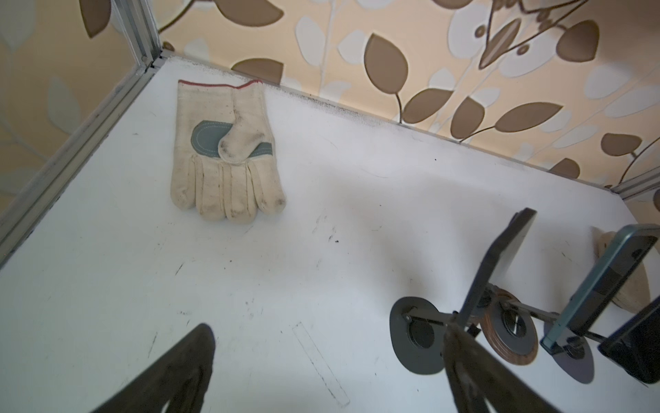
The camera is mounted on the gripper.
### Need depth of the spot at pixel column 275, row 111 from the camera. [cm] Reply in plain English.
The camera's distance to the spot at pixel column 275, row 111 comes out to 40.6 cm.

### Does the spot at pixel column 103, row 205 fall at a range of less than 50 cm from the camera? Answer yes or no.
yes

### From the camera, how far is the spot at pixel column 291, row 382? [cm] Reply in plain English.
Along the camera's viewing axis, the spot at pixel column 291, row 382 is 23.3 cm out.

